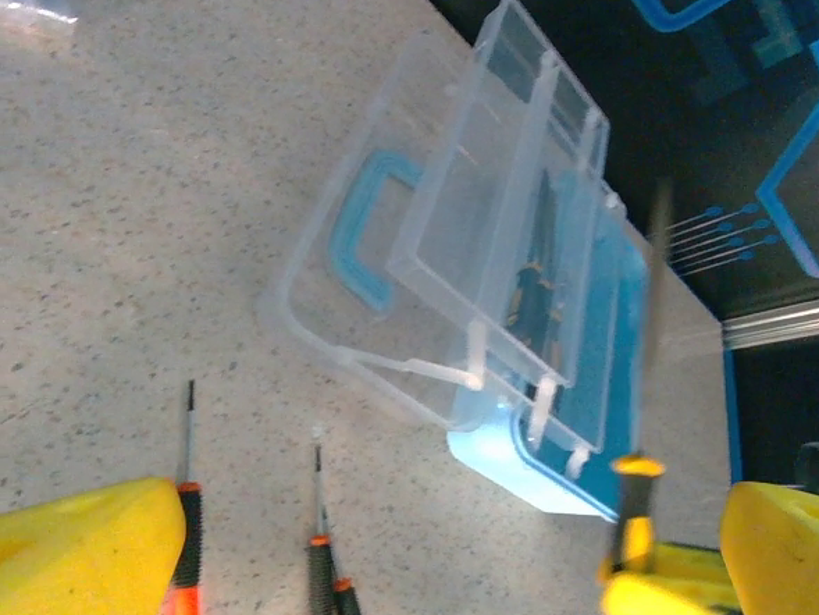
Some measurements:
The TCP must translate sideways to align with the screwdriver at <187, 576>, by 4.8 inches to the left.
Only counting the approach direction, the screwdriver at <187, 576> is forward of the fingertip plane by 3.8 inches.
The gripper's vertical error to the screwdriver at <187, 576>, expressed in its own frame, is 5.9 inches down.
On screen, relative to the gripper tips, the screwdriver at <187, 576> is lower.
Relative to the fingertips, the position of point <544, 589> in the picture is lower.
